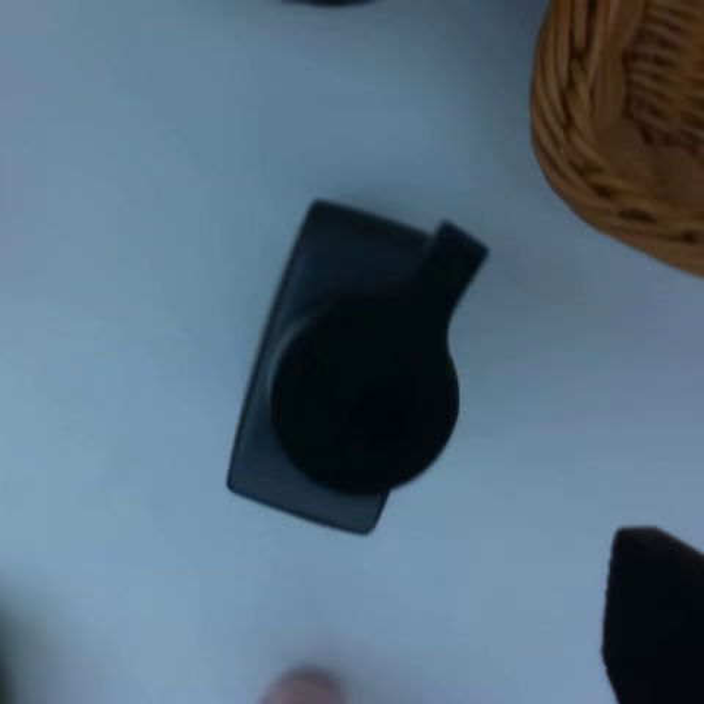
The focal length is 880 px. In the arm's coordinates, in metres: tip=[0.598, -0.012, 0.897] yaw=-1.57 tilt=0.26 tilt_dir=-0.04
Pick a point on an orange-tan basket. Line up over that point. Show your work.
Orange-tan basket: at (618, 84)
Where the gripper would land: (242, 388)
Offset right in the image: about 0.098 m
Offset up in the image: about 0.087 m
Image right, in the arm's axes = (cos(yaw), sin(yaw)) = (cos(-1.57), sin(-1.57)) = (0.001, -1.000)
Image up, in the arm's axes = (-sin(yaw), cos(yaw)) = (1.000, 0.001)
Move = offset right * image right + offset up * image up = 0.098 * (0.001, -1.000) + 0.087 * (1.000, 0.001) = (0.087, -0.098) m
New position = tip + move = (0.598, -0.012) + (0.087, -0.098) = (0.685, -0.110) m
Distance to move = sqrt(0.087^2 + (-0.098)^2) = 0.131 m
Lined up already (within 0.02 m)? 0.131 >= 0.02, so no
